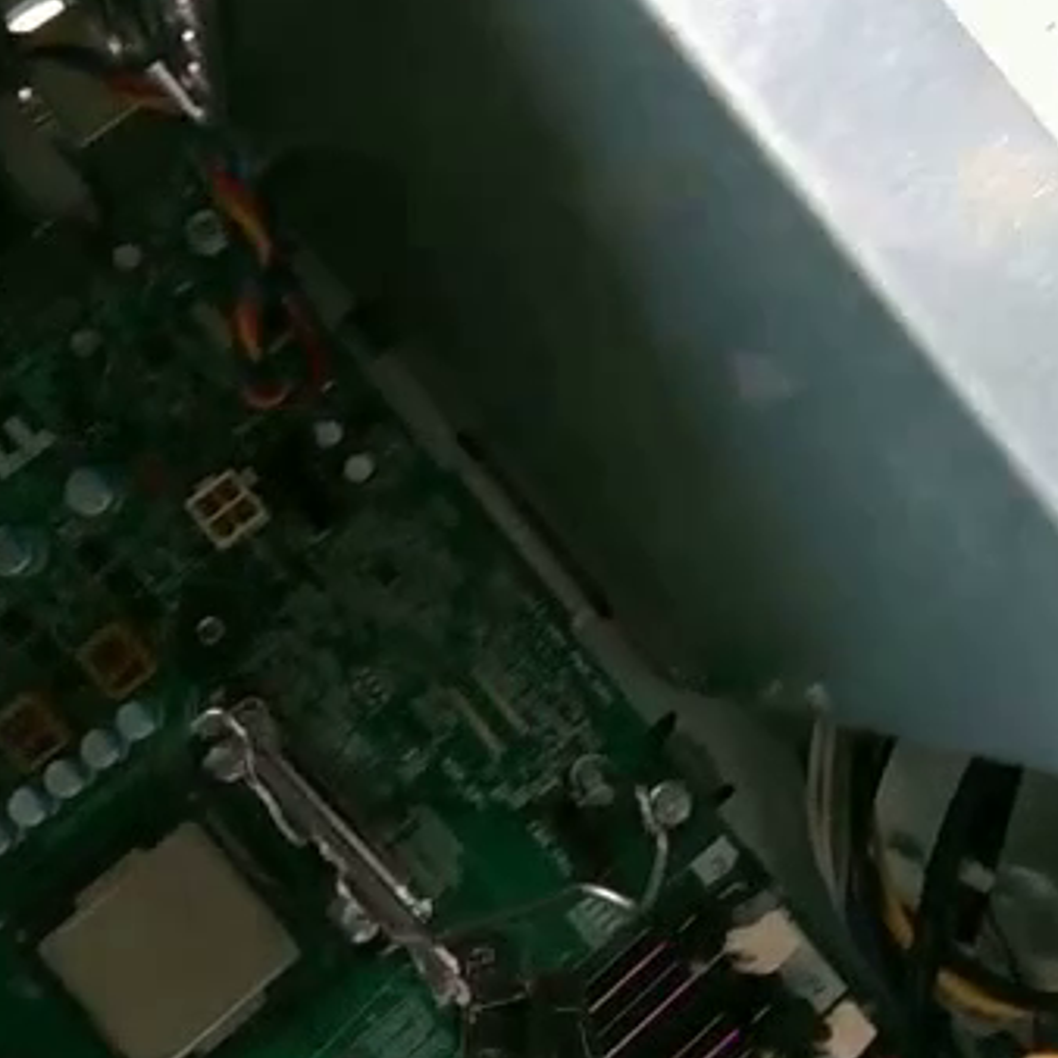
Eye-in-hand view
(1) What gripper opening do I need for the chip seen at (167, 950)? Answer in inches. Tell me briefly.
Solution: The real width of the chip seen at (167, 950) is roughly 1.3in.
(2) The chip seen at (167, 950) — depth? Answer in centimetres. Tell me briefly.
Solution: The camera is separated from the chip seen at (167, 950) by 20.7cm.
